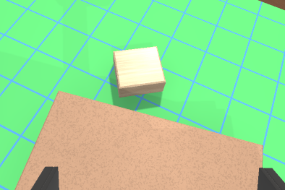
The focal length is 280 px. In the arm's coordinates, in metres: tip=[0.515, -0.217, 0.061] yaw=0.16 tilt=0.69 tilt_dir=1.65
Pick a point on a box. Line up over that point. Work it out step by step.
Box: at (137, 157)
Spot straight below the gripper: (155, 189)
Offset right in the picture ≈ -0.009 m
Offset up in the picture ≈ 0.017 m
Picture right, in the arm's axes = (cos(yaw), sin(yaw)) = (cos(0.16), sin(0.16)) = (0.987, 0.159)
Picture up, in the arm's axes = (-sin(yaw), cos(yaw)) = (-0.159, 0.987)
Move = offset right × picture right + offset up × picture up = -0.009 × (0.987, 0.159) + 0.017 × (-0.159, 0.987) = (-0.012, 0.015) m
Target = tip + move = (0.515, -0.217) + (-0.012, 0.015) = (0.503, -0.202) m
Distance to move = √((-0.012)² + 0.015²) = 0.019 m
Lined up to begin with (within 0.02 m)? 0.019 < 0.02, so yes
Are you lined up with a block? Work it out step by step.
Block: at (138, 71)
Spot straight below the gripper: (155, 189)
Offset right in the picture ≈ -0.008 m
Offset up in the picture ≈ 0.084 m
Picture right, in the arm's axes = (cos(yaw), sin(yaw)) = (cos(0.16), sin(0.16)) = (0.987, 0.159)
Picture up, in the arm's axes = (-sin(yaw), cos(yaw)) = (-0.159, 0.987)
Move = offset right × picture right + offset up × picture up = -0.008 × (0.987, 0.159) + 0.084 × (-0.159, 0.987) = (-0.021, 0.082) m
Target = tip + move = (0.515, -0.217) + (-0.021, 0.082) = (0.494, -0.135) m
Distance to move = √((-0.021)² + 0.082²) = 0.085 m
Lined up (within 0.02 m)? 0.085 ≥ 0.02, so no
